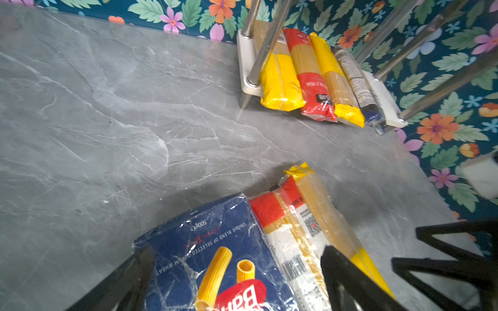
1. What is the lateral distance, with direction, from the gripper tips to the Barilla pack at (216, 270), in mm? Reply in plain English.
The horizontal offset in the image from the tool tip to the Barilla pack at (216, 270) is 26 millimetres left.
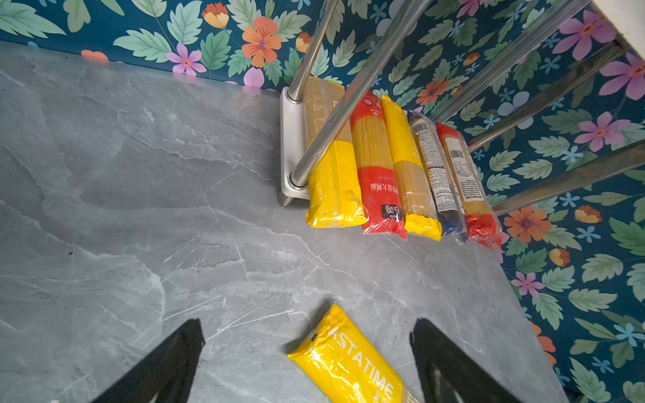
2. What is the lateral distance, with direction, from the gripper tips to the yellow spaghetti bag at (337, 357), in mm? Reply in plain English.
The horizontal offset in the image from the tool tip to the yellow spaghetti bag at (337, 357) is 33 millimetres right.
